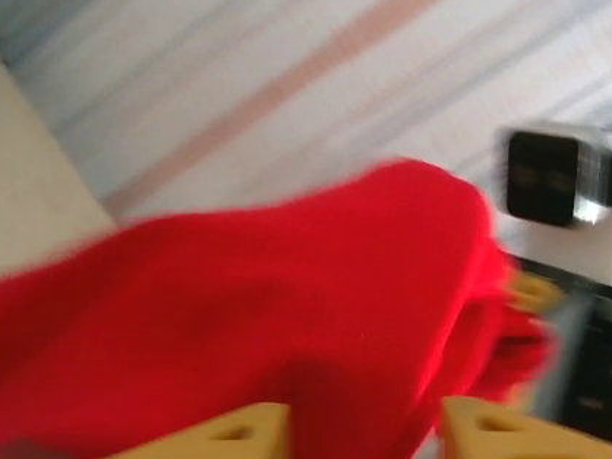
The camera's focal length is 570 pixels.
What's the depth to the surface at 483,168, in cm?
around 66.4 centimetres

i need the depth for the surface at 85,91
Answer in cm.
around 74.3 centimetres

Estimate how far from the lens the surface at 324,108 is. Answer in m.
around 0.686 metres

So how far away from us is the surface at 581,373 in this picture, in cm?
around 23.0 centimetres

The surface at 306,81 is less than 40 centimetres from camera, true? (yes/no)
no

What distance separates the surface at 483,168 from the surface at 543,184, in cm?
around 44.3 centimetres

